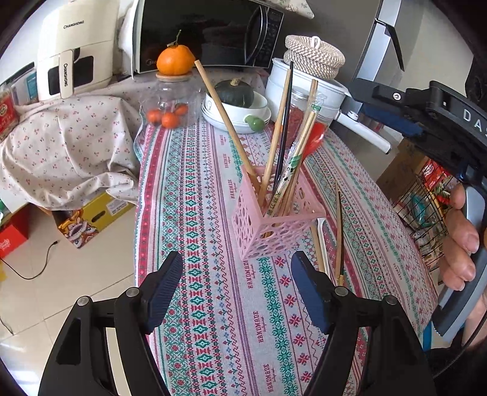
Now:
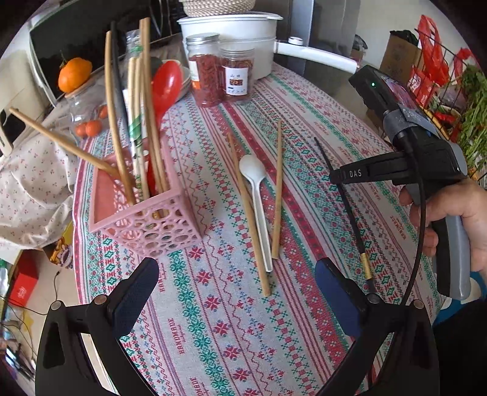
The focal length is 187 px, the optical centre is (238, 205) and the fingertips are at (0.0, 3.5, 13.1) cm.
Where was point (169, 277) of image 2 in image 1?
[258, 277]
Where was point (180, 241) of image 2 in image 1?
[273, 251]
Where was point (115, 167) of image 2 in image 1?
[258, 177]
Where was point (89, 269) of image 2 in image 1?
[163, 255]
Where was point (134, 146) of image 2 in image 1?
[289, 172]
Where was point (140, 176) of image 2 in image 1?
[280, 194]
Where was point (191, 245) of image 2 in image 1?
[276, 255]
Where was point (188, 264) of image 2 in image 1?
[274, 269]
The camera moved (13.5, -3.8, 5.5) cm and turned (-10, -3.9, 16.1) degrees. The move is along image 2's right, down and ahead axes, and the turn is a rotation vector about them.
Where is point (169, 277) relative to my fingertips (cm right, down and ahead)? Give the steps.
Match in image 1: (258, 277)
Lens distortion: too large to triangulate
Estimated depth ≈ 18.1 cm
Right of the camera ≈ -7.3 cm
Down from the camera ≈ 7.8 cm
Offset = (right, down, depth) - fingertips = (-7.3, 7.8, 18.1) - (0.0, 3.5, 13.1) = (-7.3, 4.3, 5.0) cm
Is that point where the fingertips would close? no
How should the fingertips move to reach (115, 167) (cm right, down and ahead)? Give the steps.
Match in image 1: (258, 177)
Lens distortion: too large to triangulate
Estimated depth ≈ 14.4 cm
Right of the camera ≈ -11.4 cm
Down from the camera ≈ -3.6 cm
Offset = (right, down, depth) - fingertips = (-11.4, -3.6, 14.4) - (0.0, 3.5, 13.1) = (-11.4, -7.1, 1.3) cm
Is that point where the fingertips would close? no
